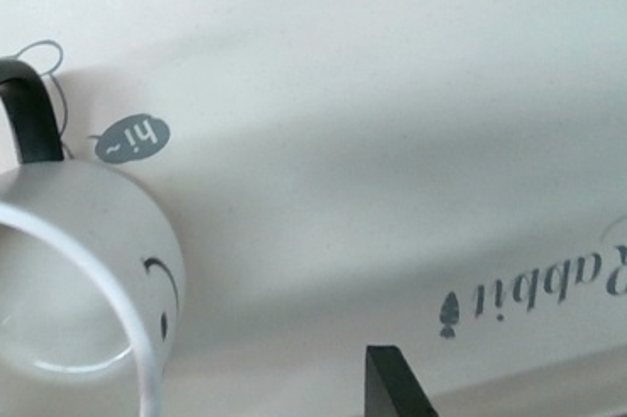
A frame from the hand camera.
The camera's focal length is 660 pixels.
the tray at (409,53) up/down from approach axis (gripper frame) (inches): up 3.1
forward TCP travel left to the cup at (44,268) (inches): 3.1
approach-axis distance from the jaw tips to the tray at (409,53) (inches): 2.9
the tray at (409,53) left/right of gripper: right
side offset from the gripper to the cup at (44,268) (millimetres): left 54
